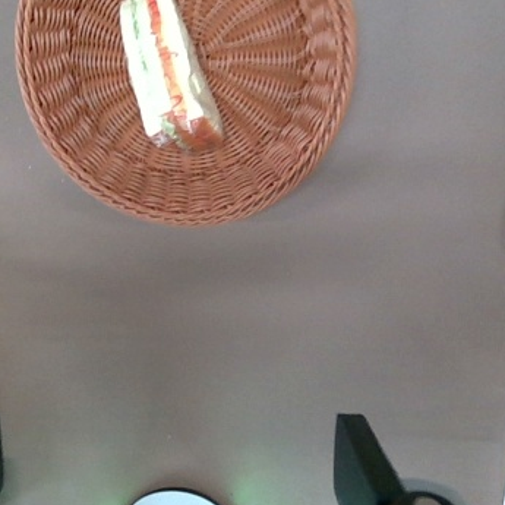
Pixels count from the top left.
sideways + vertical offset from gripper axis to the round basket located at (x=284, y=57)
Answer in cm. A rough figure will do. The in-plane displacement from the gripper axis to the round basket located at (x=284, y=57) amounts to 8 cm right and 16 cm up.
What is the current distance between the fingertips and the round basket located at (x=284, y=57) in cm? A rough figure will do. Around 42 cm, I'd say.
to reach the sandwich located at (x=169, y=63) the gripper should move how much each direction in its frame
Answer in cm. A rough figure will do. Head 2 cm left, 14 cm up and 31 cm forward.
